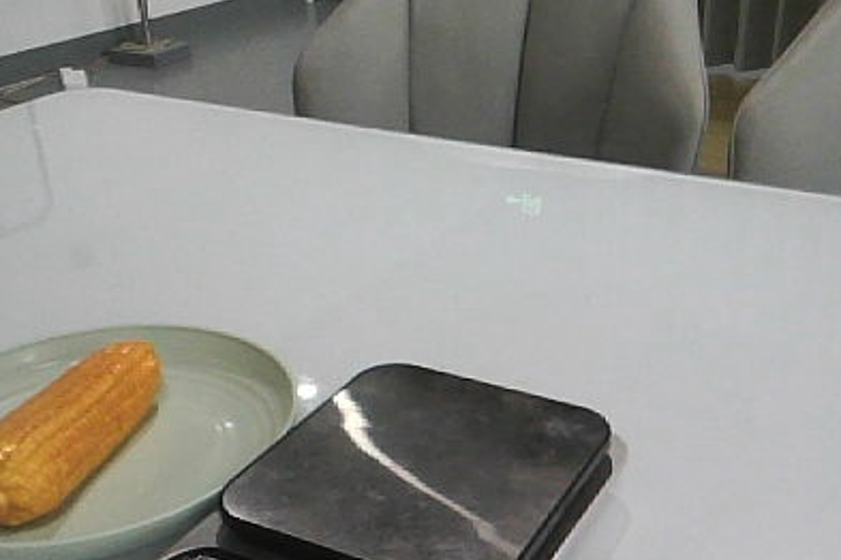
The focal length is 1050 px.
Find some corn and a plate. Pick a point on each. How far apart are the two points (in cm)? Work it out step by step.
Corn: pixel (54, 441), depth: about 47.8 cm
Plate: pixel (225, 405), depth: about 56.3 cm
Offset in the image plane: about 5.5 cm
Depth offset = 56.3 - 47.8 = 8.5 cm
Distance = sqrt(offset in the image plane^2 + depth offset^2) = sqrt(5.5^2 + 8.5^2) = 10.1 cm
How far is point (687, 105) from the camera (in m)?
1.093
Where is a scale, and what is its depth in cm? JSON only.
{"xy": [420, 477], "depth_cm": 45.6}
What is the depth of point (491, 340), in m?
0.649
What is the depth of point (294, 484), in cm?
45.1
